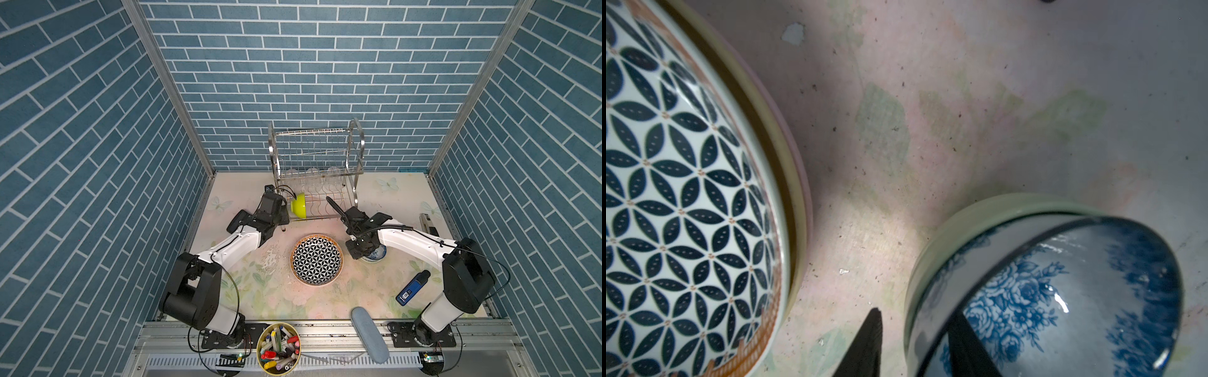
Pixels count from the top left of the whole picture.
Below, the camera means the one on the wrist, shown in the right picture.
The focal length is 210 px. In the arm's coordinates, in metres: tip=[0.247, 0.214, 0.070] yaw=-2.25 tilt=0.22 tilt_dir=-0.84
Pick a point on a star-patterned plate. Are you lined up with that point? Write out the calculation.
Star-patterned plate: at (688, 195)
Where the gripper would land: (907, 252)
Offset right in the picture ≈ -0.114 m
Offset up in the picture ≈ 0.046 m
Picture right, in the arm's axes = (cos(yaw), sin(yaw)) = (cos(-2.25), sin(-2.25)) = (-0.628, -0.778)
Picture up, in the arm's axes = (-sin(yaw), cos(yaw)) = (0.778, -0.628)
Move = offset right × picture right + offset up × picture up = -0.114 × (-0.628, -0.778) + 0.046 × (0.778, -0.628) = (0.107, 0.060) m
New position = tip + move = (0.247, 0.214) + (0.107, 0.060) = (0.354, 0.274) m
Length of the move = √(0.107² + 0.060²) = 0.123 m
Lined up (within 0.02 m)? 0.123 ≥ 0.02, so no
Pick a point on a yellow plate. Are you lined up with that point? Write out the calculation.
Yellow plate: at (795, 202)
Where the gripper would land: (907, 252)
Offset right in the picture ≈ -0.050 m
Offset up in the picture ≈ 0.047 m
Picture right, in the arm's axes = (cos(yaw), sin(yaw)) = (cos(-2.25), sin(-2.25)) = (-0.628, -0.778)
Picture up, in the arm's axes = (-sin(yaw), cos(yaw)) = (0.778, -0.628)
Move = offset right × picture right + offset up × picture up = -0.050 × (-0.628, -0.778) + 0.047 × (0.778, -0.628) = (0.068, 0.009) m
New position = tip + move = (0.247, 0.214) + (0.068, 0.009) = (0.315, 0.223) m
Length of the move = √(0.068² + 0.009²) = 0.069 m
Lined up (within 0.02 m)? 0.069 ≥ 0.02, so no
